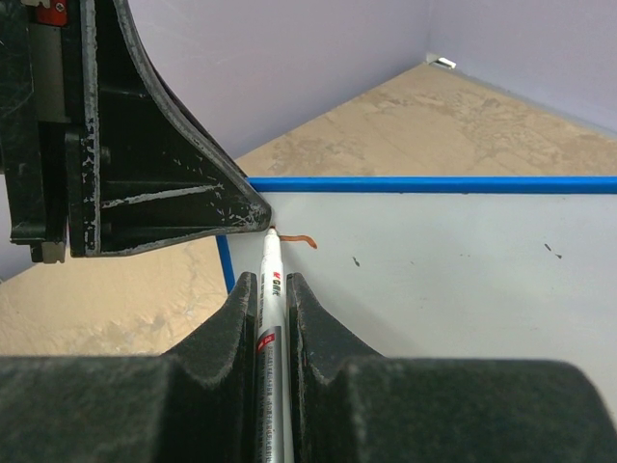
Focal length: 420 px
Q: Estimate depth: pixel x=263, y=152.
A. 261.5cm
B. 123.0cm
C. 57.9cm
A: C
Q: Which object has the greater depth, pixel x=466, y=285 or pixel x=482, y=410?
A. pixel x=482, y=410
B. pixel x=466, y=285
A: B
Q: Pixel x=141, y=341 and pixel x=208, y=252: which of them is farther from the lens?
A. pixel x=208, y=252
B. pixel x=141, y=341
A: A
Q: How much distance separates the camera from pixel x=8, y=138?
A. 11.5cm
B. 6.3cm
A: A
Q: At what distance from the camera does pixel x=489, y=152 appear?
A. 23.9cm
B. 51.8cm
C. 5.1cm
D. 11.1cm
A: B
